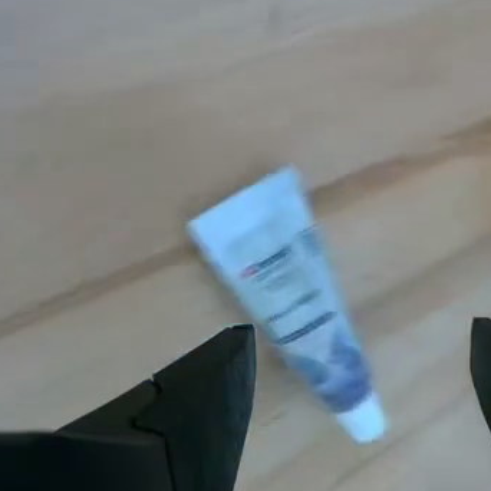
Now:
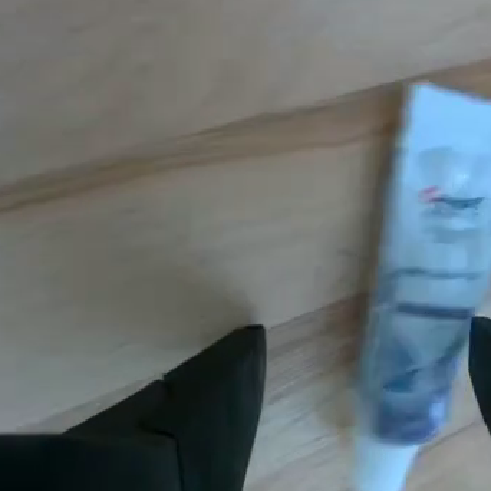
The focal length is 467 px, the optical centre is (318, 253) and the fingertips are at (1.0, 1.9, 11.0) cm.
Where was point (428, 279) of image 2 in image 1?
[287, 314]
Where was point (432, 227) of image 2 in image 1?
[267, 284]
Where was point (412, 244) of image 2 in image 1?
[262, 301]
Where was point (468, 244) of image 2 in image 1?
[297, 278]
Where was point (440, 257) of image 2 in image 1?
[284, 298]
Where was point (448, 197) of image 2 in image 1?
[261, 262]
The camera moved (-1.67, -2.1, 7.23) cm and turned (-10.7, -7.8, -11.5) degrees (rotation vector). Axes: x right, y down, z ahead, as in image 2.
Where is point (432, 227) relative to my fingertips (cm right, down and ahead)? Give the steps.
Same point in image 1: (267, 284)
Lens distortion: small
With the camera's turn undone = (267, 284) rotated by (10.7, 7.8, 11.5) degrees = (334, 193)
Parallax in x = 334 - 432 = -98 px
Pixels from centre = 334 - 318 = 16 px
Depth = (focal length · move right - pixels from centre · move ahead) / parallax = (467 · (-1.67) - 16 · 7.23) / (-98) = (-779.89 - 115.68) / (-98) = -895.57 / (-98) = 9.1 cm
Right of the camera = (x - centre x) · depth / focal length = (432 - 318) · 9.1 / 467 = 2.2 cm
Down from the camera = (y - centre y) · depth / focal length = (227 - 253) · 9.1 / 467 = -0.5 cm
From the fingertips = (right, down, depth) - fingertips = (2.2, -0.5, 9.1) - (1.0, 1.9, 11.0) = (1.2, -2.4, -1.9) cm
Would closing now pinch that exact spot? no
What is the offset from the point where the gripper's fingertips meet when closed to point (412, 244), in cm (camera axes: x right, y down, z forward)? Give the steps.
Same point in image 1: (262, 301)
Lens distortion: small
With the camera's turn undone = (262, 301) rotated by (10.7, 7.8, 11.5) degrees = (326, 208)
Parallax in x = 326 - 412 = -86 px
Pixels from centre = 326 - 318 = 8 px
Depth = (focal length · move right - pixels from centre · move ahead) / parallax = (467 · (-1.67) - 8 · 7.23) / (-86) = (-779.89 - 57.84) / (-86) = -837.73 / (-86) = 9.7 cm
Right of the camera = (x - centre x) · depth / focal length = (412 - 318) · 9.7 / 467 = 2.0 cm
Down from the camera = (y - centre y) · depth / focal length = (244 - 253) · 9.7 / 467 = -0.2 cm
From the fingertips = (right, down, depth) - fingertips = (2.0, -0.2, 9.7) - (1.0, 1.9, 11.0) = (1.0, -2.1, -1.3) cm
Would closing now pinch that exact spot? no
